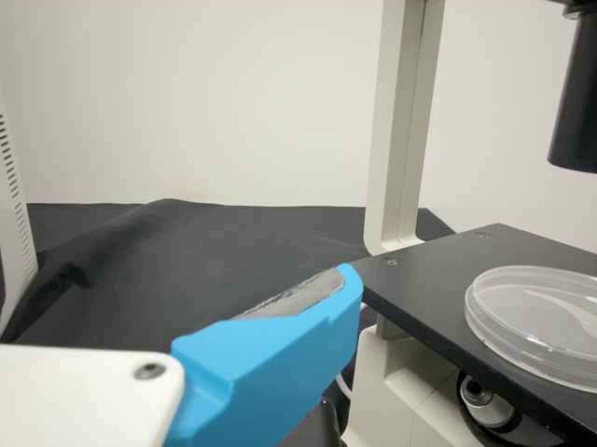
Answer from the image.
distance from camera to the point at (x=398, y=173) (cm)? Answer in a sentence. The point at (x=398, y=173) is at a depth of 28.5cm.
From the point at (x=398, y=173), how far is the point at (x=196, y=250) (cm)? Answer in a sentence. Between the point at (x=398, y=173) and the point at (x=196, y=250), the distance is 33.4cm.
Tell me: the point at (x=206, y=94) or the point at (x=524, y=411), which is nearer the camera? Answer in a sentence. Of the two, the point at (x=206, y=94) and the point at (x=524, y=411), the one nearest the camera is the point at (x=524, y=411).
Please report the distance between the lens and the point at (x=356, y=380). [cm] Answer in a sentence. The estimated depth of the point at (x=356, y=380) from the camera is 28.2cm.
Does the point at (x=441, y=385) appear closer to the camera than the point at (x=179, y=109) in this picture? Yes
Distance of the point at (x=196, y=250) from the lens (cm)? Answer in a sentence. Along the camera's viewing axis, the point at (x=196, y=250) is 54.0cm out.
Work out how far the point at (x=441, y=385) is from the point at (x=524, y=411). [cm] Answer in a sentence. Measured point to point, the point at (x=441, y=385) and the point at (x=524, y=411) are 10.8cm apart.
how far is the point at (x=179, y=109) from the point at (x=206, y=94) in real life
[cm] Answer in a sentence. The estimated distance from the point at (x=179, y=109) to the point at (x=206, y=94) is 5.0cm.
